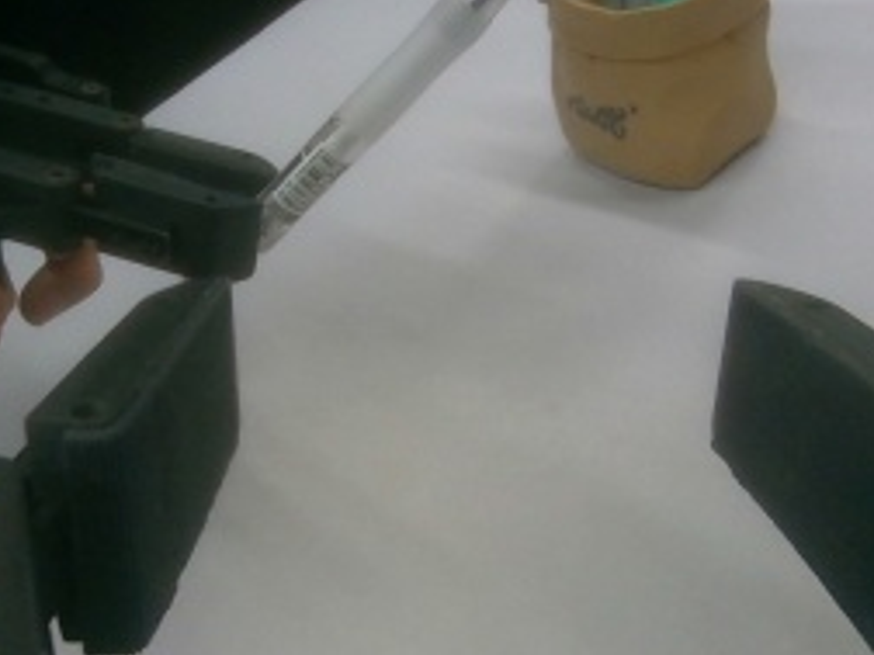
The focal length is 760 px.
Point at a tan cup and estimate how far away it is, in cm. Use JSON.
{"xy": [660, 71], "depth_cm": 25.4}
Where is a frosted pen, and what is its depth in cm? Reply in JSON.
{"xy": [452, 25], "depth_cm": 15.9}
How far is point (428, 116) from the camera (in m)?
0.40
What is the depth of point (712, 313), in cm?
24.2
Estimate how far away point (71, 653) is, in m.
0.23
